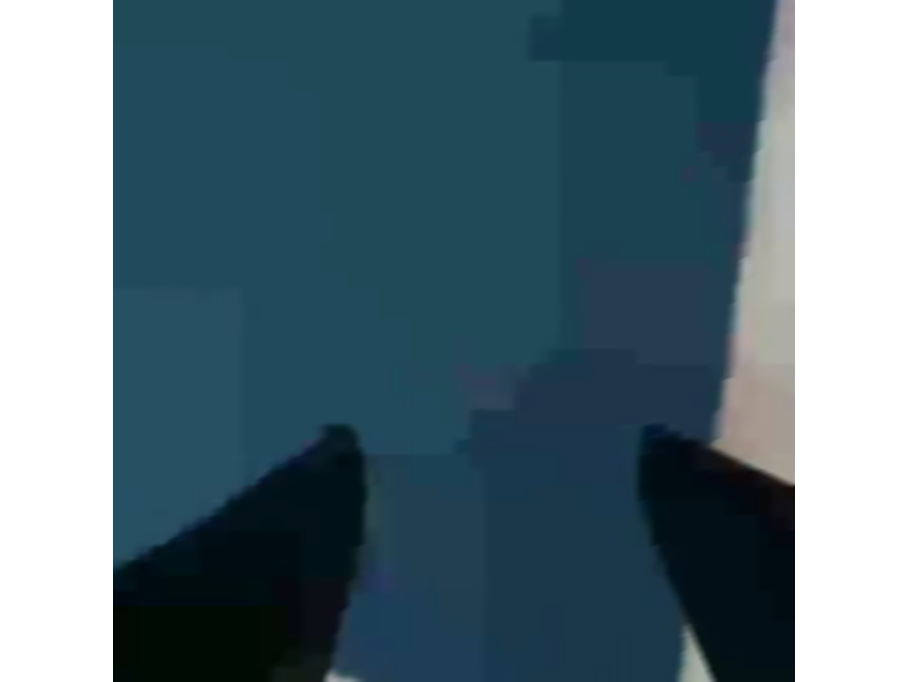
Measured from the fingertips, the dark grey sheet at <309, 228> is 0.09 metres away.
